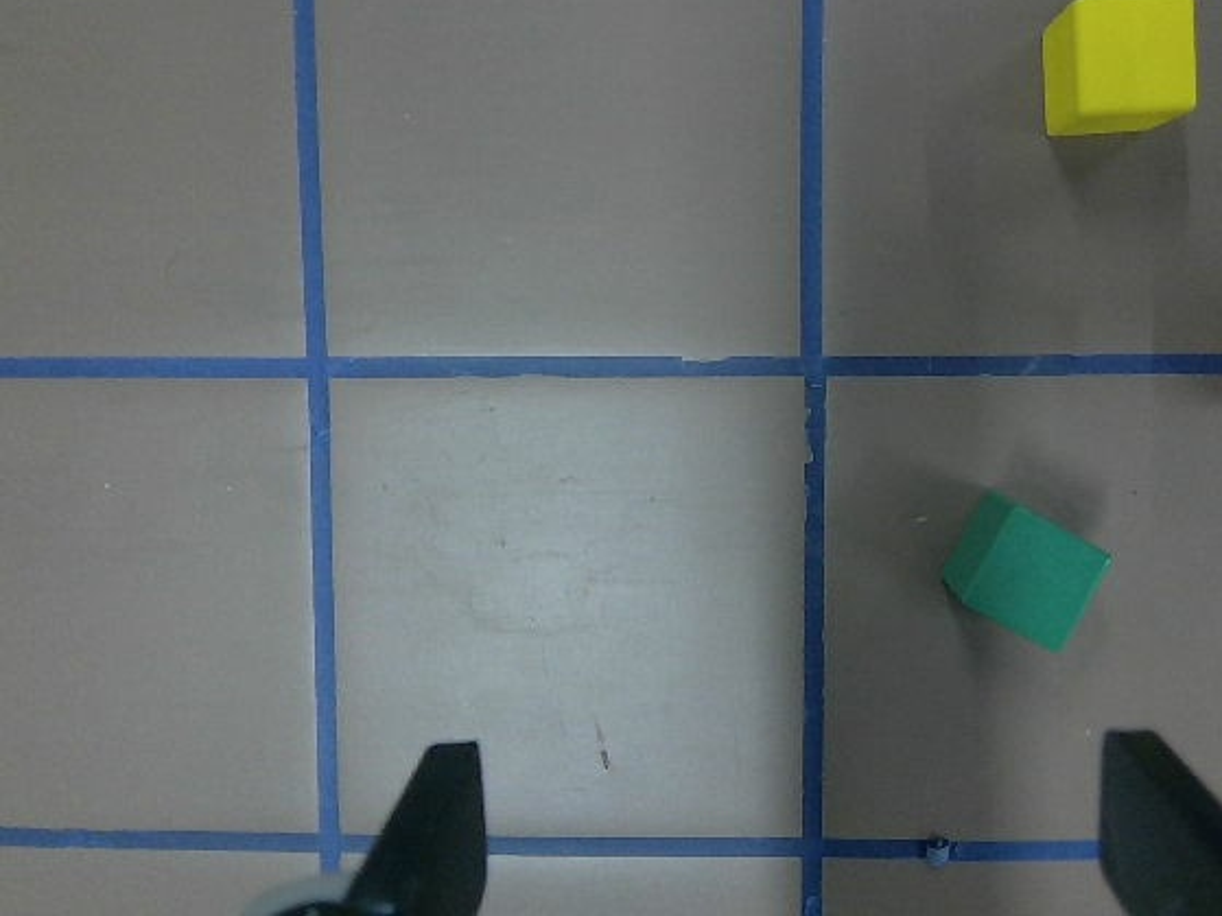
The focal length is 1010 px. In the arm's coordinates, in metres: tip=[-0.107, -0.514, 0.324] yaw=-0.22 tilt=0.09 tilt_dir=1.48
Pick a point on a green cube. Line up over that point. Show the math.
Green cube: at (1021, 571)
Spot straight below the gripper: (746, 498)
Gap right in the image ≈ 0.118 m
Gap up in the image ≈ -0.027 m
Image right, in the arm's axes = (cos(yaw), sin(yaw)) = (cos(-0.22), sin(-0.22)) = (0.976, -0.218)
Image up, in the arm's axes = (-sin(yaw), cos(yaw)) = (0.218, 0.976)
Move = gap right × image right + gap up × image up = 0.118 × (0.976, -0.218) + (-0.027) × (0.218, 0.976) = (0.109, -0.052) m
Target = tip + move = (-0.107, -0.514) + (0.109, -0.052) = (0.002, -0.566) m
Distance to move = √(0.109² + (-0.052)²) = 0.121 m
Lined up already (within 0.02 m)? 0.121 ≥ 0.02, so no
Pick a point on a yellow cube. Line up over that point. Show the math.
Yellow cube: at (1120, 51)
Spot straight below the gripper: (746, 498)
Gap right in the image ≈ 0.160 m
Gap up in the image ≈ 0.192 m
Image right, in the arm's axes = (cos(yaw), sin(yaw)) = (cos(-0.22), sin(-0.22)) = (0.976, -0.218)
Image up, in the arm's axes = (-sin(yaw), cos(yaw)) = (0.218, 0.976)
Move = gap right × image right + gap up × image up = 0.160 × (0.976, -0.218) + 0.192 × (0.218, 0.976) = (0.198, 0.153) m
Target = tip + move = (-0.107, -0.514) + (0.198, 0.153) = (0.091, -0.361) m
Distance to move = √(0.198² + 0.153²) = 0.250 m
Lined up already (within 0.02 m)? 0.250 ≥ 0.02, so no
